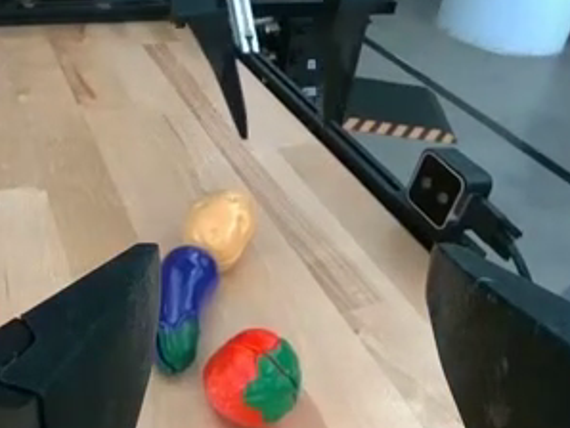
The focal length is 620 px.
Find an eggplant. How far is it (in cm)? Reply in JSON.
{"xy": [186, 270], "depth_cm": 33.5}
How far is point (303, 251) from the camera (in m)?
0.410
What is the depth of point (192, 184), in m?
0.460
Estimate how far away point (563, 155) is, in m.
2.337
